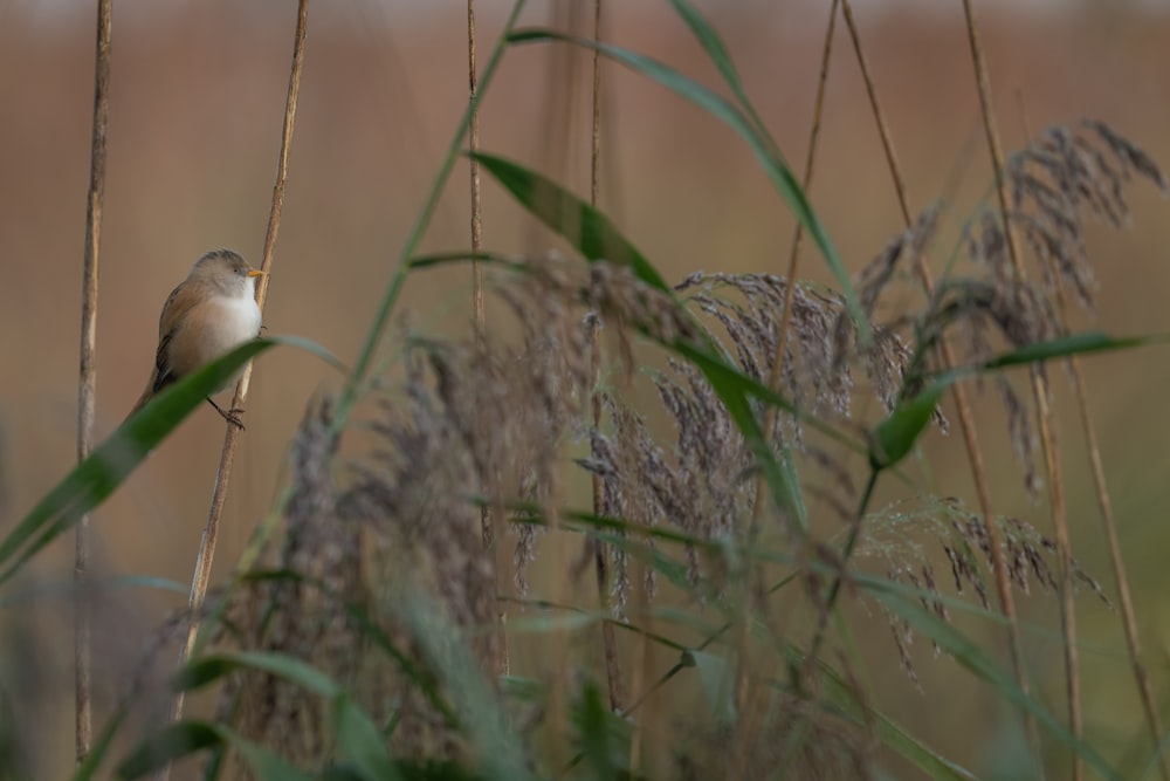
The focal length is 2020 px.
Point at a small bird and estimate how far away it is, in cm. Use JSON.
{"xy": [205, 322], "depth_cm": 107.1}
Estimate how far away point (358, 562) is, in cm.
59.9
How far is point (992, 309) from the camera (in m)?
0.615
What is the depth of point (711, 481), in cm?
66.0
